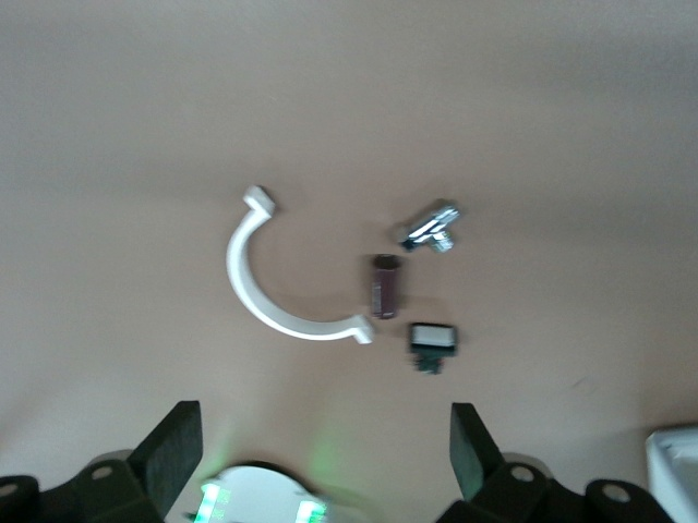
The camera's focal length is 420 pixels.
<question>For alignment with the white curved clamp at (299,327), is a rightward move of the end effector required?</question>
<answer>No.</answer>
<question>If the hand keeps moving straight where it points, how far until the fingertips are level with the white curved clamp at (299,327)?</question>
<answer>About 0.302m.</answer>
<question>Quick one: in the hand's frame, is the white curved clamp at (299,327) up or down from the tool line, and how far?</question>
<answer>0.032m down.</answer>
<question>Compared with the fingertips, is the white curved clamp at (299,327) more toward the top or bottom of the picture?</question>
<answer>Top.</answer>
